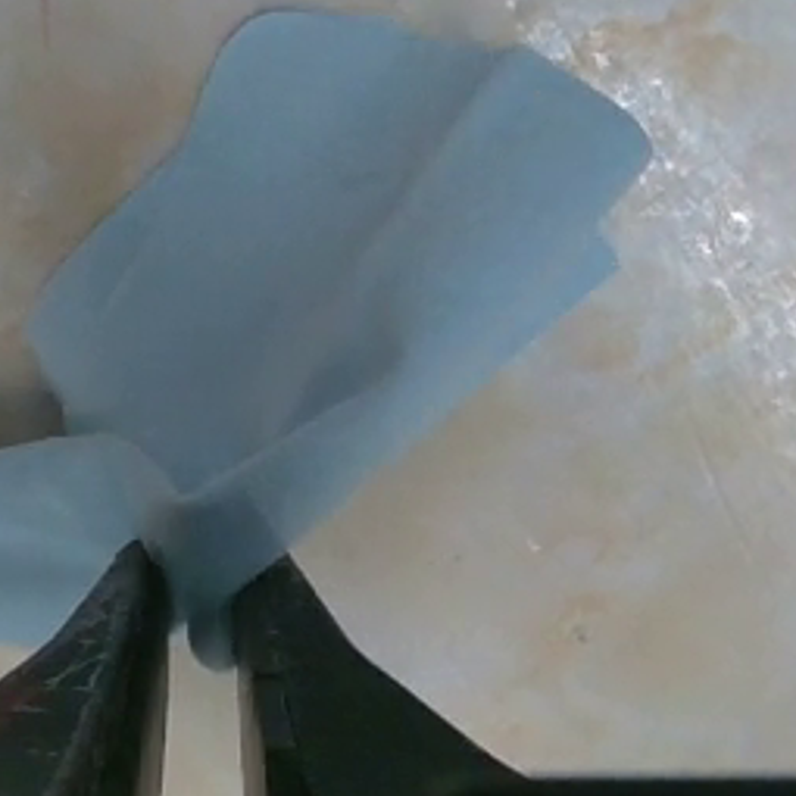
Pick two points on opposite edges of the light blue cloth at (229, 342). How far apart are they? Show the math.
Real size ≈ 4.8 cm
Edge pixels: (104, 220), (363, 473)
Apparent size = √((363 − 104)² + (473 − 220)²) = 362 px
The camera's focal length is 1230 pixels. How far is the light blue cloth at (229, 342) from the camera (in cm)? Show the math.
Distance = focal length × real size / apparent size = 1230 × 4.8 / 362 = 16.3 cm
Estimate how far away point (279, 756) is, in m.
0.086
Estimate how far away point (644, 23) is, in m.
0.150
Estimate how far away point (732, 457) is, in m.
0.161
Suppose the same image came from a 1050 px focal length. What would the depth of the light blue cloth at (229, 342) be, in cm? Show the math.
Distance = focal length × real size / apparent size = 1050 × 4.8 / 362 = 13.9 cm
